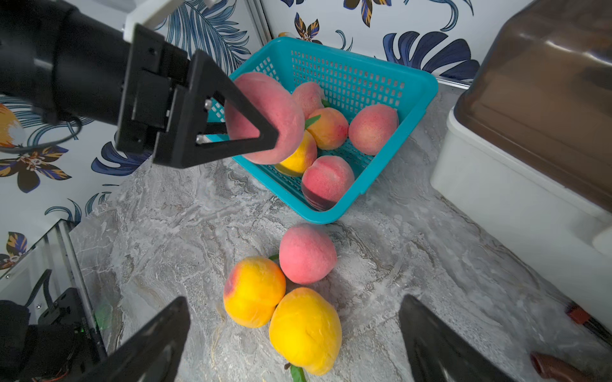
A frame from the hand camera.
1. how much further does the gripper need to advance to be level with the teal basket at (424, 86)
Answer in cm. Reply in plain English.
Along the gripper's pointing direction, the teal basket at (424, 86) lies ahead of the fingertips by 26.4 cm.
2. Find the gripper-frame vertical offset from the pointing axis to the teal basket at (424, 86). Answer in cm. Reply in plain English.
The vertical component of the teal basket at (424, 86)'s offset from the gripper axis, in the wrist image, is 7.2 cm up.
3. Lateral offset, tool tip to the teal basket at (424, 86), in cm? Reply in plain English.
The lateral offset of the teal basket at (424, 86) from the gripper fingertips is 17.5 cm to the right.
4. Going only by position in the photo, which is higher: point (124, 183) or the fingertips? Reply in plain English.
In the photo, point (124, 183) appears higher than the fingertips.
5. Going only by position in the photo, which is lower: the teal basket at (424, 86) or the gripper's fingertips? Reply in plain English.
In the photo, the gripper's fingertips appear lower than the teal basket at (424, 86).
